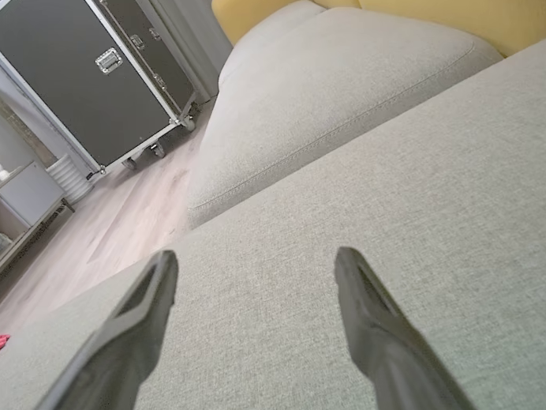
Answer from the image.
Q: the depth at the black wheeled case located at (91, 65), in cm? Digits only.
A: 247.8
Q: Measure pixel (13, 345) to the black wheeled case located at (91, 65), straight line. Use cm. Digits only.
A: 240.5
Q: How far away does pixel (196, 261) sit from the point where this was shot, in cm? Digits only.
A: 38.2
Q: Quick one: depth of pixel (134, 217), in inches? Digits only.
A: 80.3
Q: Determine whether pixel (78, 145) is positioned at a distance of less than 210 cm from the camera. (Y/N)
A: N
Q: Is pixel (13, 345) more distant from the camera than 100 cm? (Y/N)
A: N
